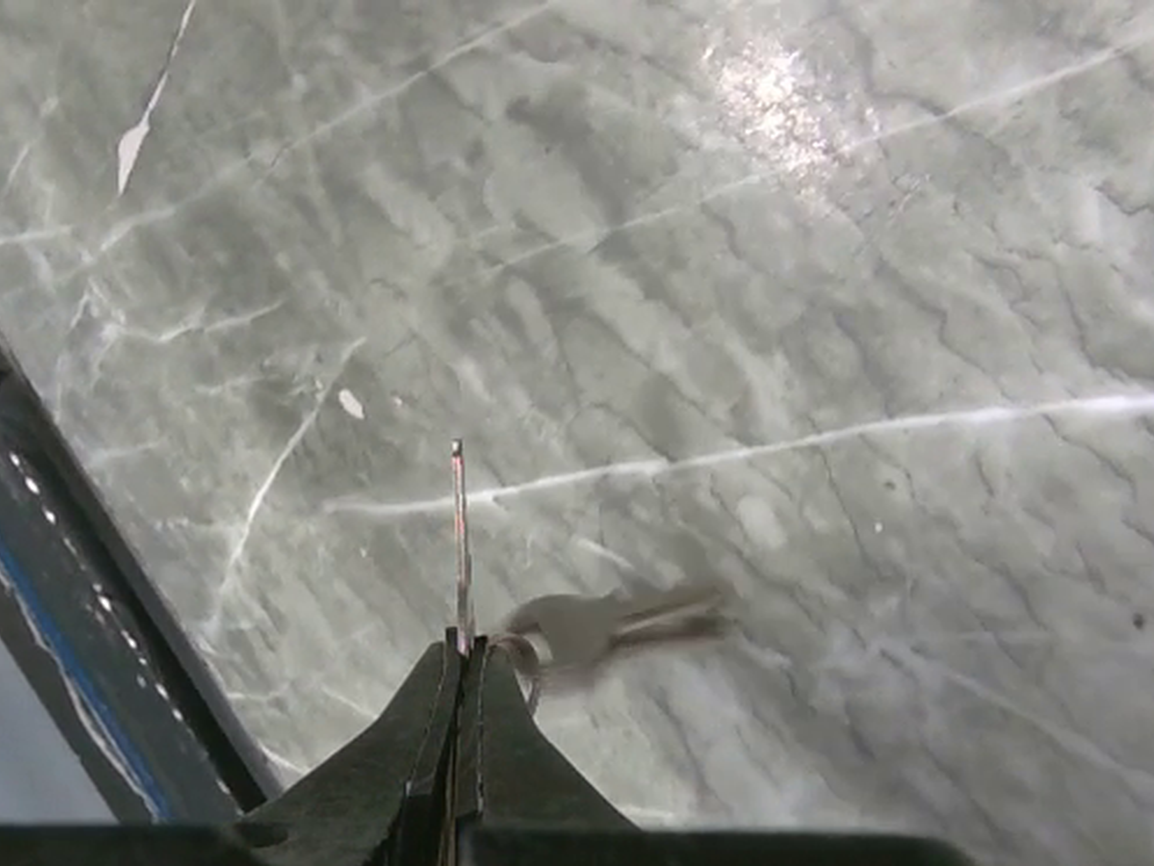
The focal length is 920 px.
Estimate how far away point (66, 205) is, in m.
0.249
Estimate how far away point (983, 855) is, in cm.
15.0
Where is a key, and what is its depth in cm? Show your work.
Pixel: (583, 628)
Opposite edges: (521, 636), (702, 623)
Size in the image = sqrt((702 - 521)^2 + (636 - 623)^2) = 181 px
True size ≈ 3.7 cm
Depth = focal length * true size / size in the image = 920 * 3.7 / 181 = 18.8 cm
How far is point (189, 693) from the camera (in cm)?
32.4
